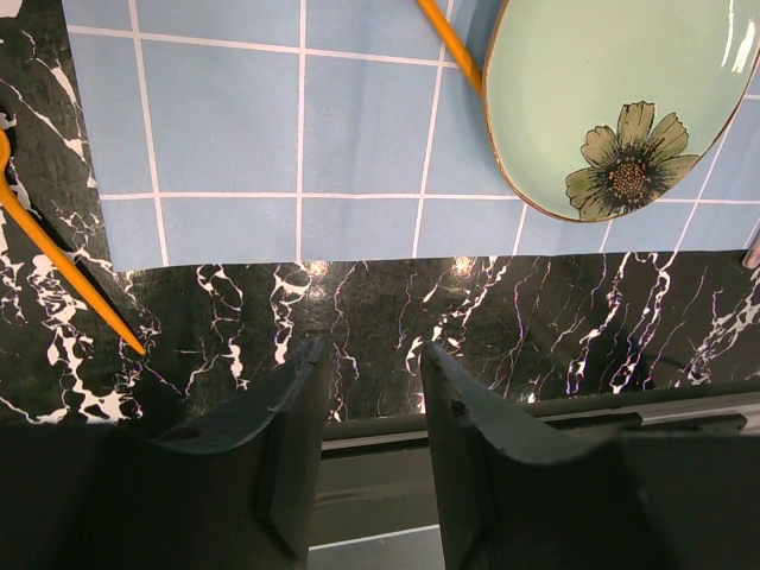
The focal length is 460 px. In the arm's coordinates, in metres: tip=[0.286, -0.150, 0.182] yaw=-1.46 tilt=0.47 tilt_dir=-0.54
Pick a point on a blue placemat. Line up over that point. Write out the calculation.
Blue placemat: pixel (263, 130)
Spot straight below the gripper: (299, 195)
Gap right in the picture: about -0.019 m
Gap up in the picture: about 0.041 m
Picture right, in the arm's axes = (cos(yaw), sin(yaw)) = (cos(-1.46), sin(-1.46)) = (0.111, -0.994)
Picture up, in the arm's axes = (-sin(yaw), cos(yaw)) = (0.994, 0.111)
Move = gap right * picture right + gap up * picture up = -0.019 * (0.111, -0.994) + 0.041 * (0.994, 0.111) = (0.039, 0.023) m
Goal = tip + move = (0.286, -0.150) + (0.039, 0.023) = (0.325, -0.127) m
Length of the move = sqrt(0.039^2 + 0.023^2) = 0.045 m
Already lined up (within 0.02 m)? 0.045 >= 0.02, so no
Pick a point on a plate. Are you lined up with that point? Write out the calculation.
Plate: pixel (610, 94)
Spot straight below the gripper: (299, 195)
Gap right in the picture: about 0.210 m
Gap up in the picture: about 0.059 m
Picture right, in the arm's axes = (cos(yaw), sin(yaw)) = (cos(-1.46), sin(-1.46)) = (0.111, -0.994)
Picture up, in the arm's axes = (-sin(yaw), cos(yaw)) = (0.994, 0.111)
Move = gap right * picture right + gap up * picture up = 0.210 * (0.111, -0.994) + 0.059 * (0.994, 0.111) = (0.082, -0.202) m
Goal = tip + move = (0.286, -0.150) + (0.082, -0.202) = (0.368, -0.352) m
Length of the move = sqrt(0.082^2 + (-0.202)^2) = 0.218 m
Lined up (within 0.02 m)? 0.218 >= 0.02, so no
